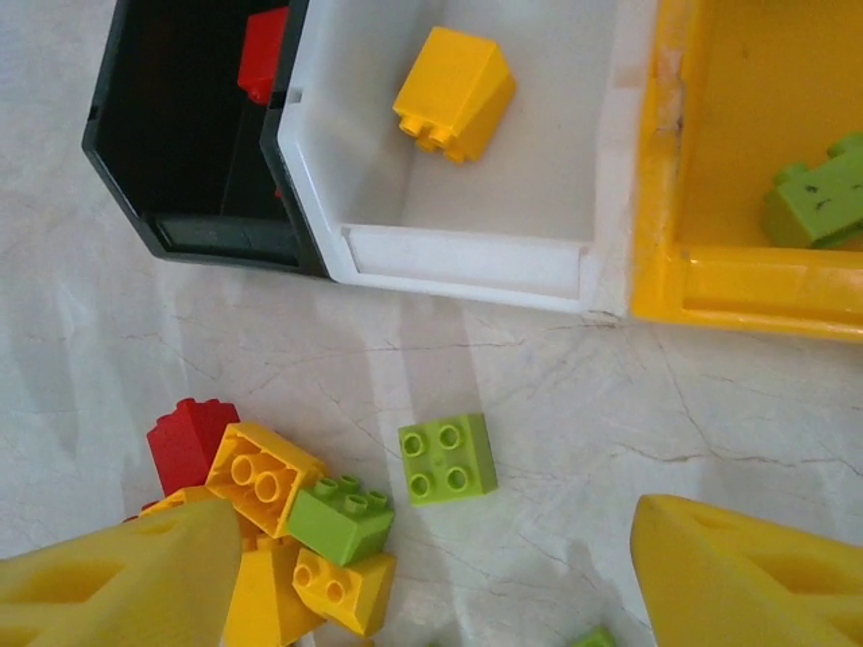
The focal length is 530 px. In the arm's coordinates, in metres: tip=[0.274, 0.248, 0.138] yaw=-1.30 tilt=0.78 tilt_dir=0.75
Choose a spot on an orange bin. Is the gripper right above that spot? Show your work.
Orange bin: at (664, 163)
Going straight down, the gripper lands at: (568, 477)
Gap right in the picture: about 0.044 m
Gap up in the picture: about 0.083 m
Picture right, in the arm's axes = (cos(yaw), sin(yaw)) = (cos(-1.30), sin(-1.30)) = (0.267, -0.964)
Picture up, in the arm's axes = (-sin(yaw), cos(yaw)) = (0.964, 0.267)
Move = gap right * picture right + gap up * picture up = 0.044 * (0.267, -0.964) + 0.083 * (0.964, 0.267) = (0.092, -0.020) m
New position = tip + move = (0.274, 0.248) + (0.092, -0.020) = (0.366, 0.228) m
Length of the move = sqrt(0.092^2 + (-0.020)^2) = 0.094 m
Lined up (within 0.02 m)? 0.094 >= 0.02, so no
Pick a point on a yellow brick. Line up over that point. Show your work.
Yellow brick: at (455, 93)
Going straight down, the gripper lands at: (568, 477)
Gap right in the picture: about -0.028 m
Gap up in the picture: about 0.150 m
Picture right, in the arm's axes = (cos(yaw), sin(yaw)) = (cos(-1.30), sin(-1.30)) = (0.267, -0.964)
Picture up, in the arm's axes = (-sin(yaw), cos(yaw)) = (0.964, 0.267)
Move = gap right * picture right + gap up * picture up = -0.028 * (0.267, -0.964) + 0.150 * (0.964, 0.267) = (0.137, 0.067) m
New position = tip + move = (0.274, 0.248) + (0.137, 0.067) = (0.411, 0.315) m
Length of the move = sqrt(0.137^2 + 0.067^2) = 0.153 m
Lined up already (within 0.02 m)? 0.153 >= 0.02, so no
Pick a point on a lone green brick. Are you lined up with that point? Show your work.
Lone green brick: at (447, 460)
Going straight down, the gripper lands at: (568, 477)
Gap right in the picture: about -0.043 m
Gap up in the picture: about 0.008 m
Picture right, in the arm's axes = (cos(yaw), sin(yaw)) = (cos(-1.30), sin(-1.30)) = (0.267, -0.964)
Picture up, in the arm's axes = (-sin(yaw), cos(yaw)) = (0.964, 0.267)
Move = gap right * picture right + gap up * picture up = -0.043 * (0.267, -0.964) + 0.008 * (0.964, 0.267) = (-0.004, 0.044) m
New position = tip + move = (0.274, 0.248) + (-0.004, 0.044) = (0.270, 0.292) m
Length of the move = sqrt((-0.004)^2 + 0.044^2) = 0.044 m
Lined up (within 0.02 m)? 0.044 >= 0.02, so no
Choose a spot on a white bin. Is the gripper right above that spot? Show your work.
White bin: at (465, 256)
Going straight down, the gripper lands at: (568, 477)
Gap right in the picture: about -0.024 m
Gap up in the picture: about 0.079 m
Picture right, in the arm's axes = (cos(yaw), sin(yaw)) = (cos(-1.30), sin(-1.30)) = (0.267, -0.964)
Picture up, in the arm's axes = (-sin(yaw), cos(yaw)) = (0.964, 0.267)
Move = gap right * picture right + gap up * picture up = -0.024 * (0.267, -0.964) + 0.079 * (0.964, 0.267) = (0.070, 0.044) m
New position = tip + move = (0.274, 0.248) + (0.070, 0.044) = (0.344, 0.292) m
Length of the move = sqrt(0.070^2 + 0.044^2) = 0.083 m
Lined up (within 0.02 m)? 0.083 >= 0.02, so no
